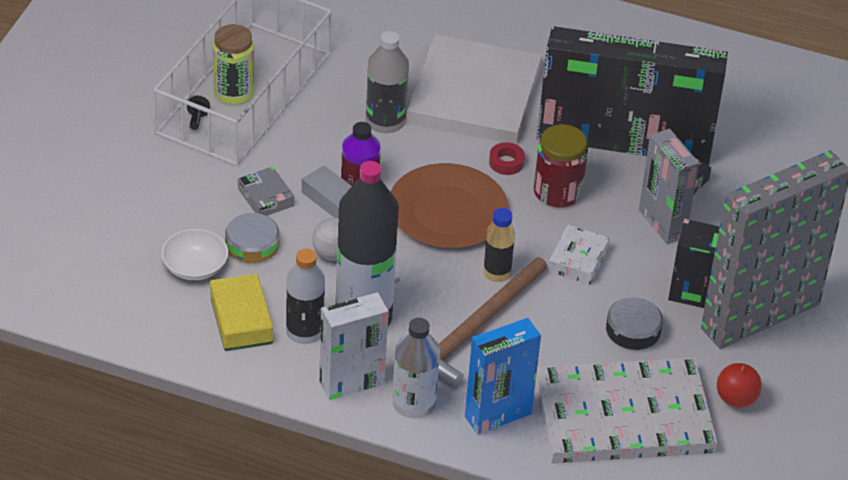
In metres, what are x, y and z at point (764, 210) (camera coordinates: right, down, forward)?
(0.493, -0.043, 3.598)

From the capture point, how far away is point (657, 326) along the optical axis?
3767 millimetres

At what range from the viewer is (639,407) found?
3.666m

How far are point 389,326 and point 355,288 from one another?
117 millimetres

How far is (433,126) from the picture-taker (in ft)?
13.450

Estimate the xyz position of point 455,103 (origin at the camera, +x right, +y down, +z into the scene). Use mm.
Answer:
(52, -225, 4106)

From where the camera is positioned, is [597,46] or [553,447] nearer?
[553,447]

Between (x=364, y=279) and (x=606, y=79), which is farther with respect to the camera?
(x=606, y=79)

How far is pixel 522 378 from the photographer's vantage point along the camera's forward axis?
11.822ft

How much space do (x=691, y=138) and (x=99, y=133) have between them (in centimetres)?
96.4

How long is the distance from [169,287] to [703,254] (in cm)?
81.8

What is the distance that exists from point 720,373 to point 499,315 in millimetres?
356

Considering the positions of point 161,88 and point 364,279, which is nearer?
point 364,279

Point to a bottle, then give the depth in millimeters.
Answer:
(499,246), 3808 millimeters

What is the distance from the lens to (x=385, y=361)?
366.8cm

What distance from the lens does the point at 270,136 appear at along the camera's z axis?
4.071 m

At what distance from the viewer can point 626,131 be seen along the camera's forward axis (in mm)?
4049

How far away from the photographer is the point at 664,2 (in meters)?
5.836
